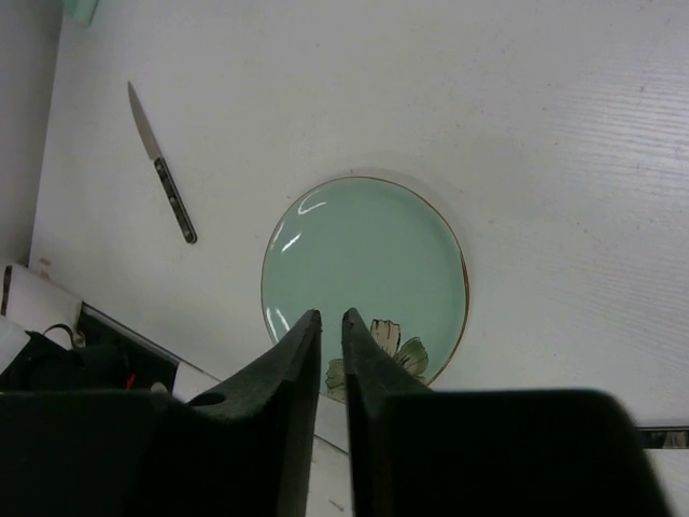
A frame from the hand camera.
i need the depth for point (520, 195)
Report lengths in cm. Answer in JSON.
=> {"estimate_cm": 32.0}
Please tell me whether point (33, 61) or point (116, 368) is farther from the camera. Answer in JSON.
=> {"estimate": "point (33, 61)"}
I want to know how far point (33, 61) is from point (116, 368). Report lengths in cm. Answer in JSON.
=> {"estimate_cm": 46.5}
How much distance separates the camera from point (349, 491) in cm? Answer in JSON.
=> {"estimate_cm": 39.4}
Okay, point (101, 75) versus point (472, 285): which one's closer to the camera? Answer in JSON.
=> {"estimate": "point (472, 285)"}
